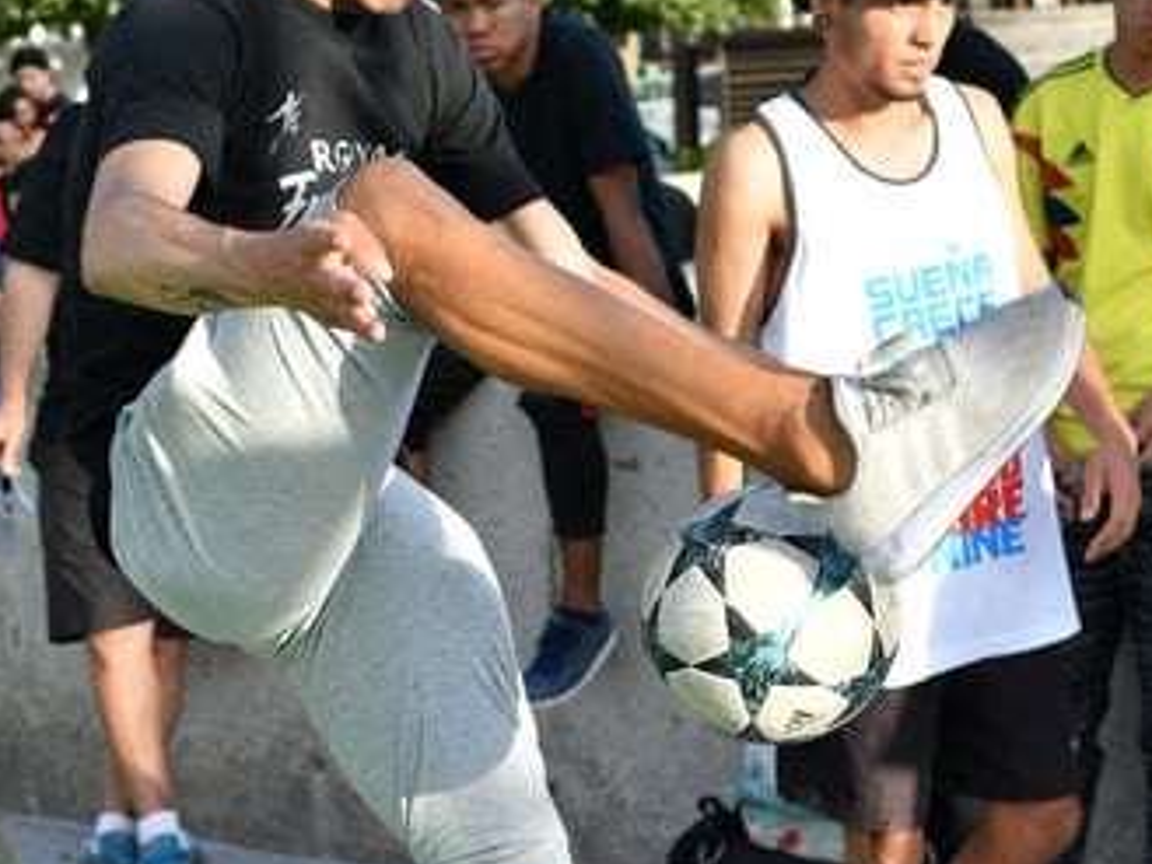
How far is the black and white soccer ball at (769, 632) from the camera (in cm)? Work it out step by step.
Edge pixels: (769, 484), (769, 746)
Actual size ≈ 30.4 cm
Size in pixels = 746 − 484 = 262 px
Focal length ≈ 3090 px
Distance from the camera = focal length × actual size ÷ size in pixels = 3090 × 30.4 ÷ 262 = 358.5 cm
